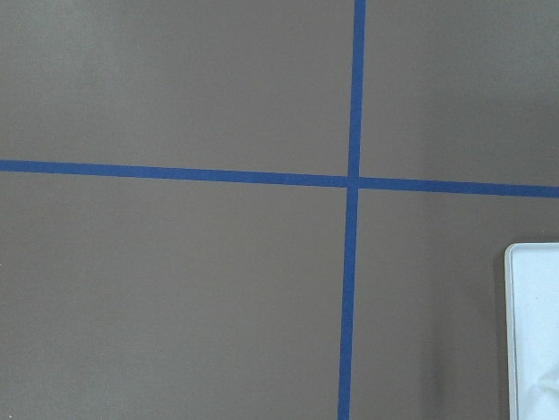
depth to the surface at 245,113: 14.6 in
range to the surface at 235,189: 14.5 in
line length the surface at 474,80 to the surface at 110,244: 13.9 in
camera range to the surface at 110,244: 14.4 in
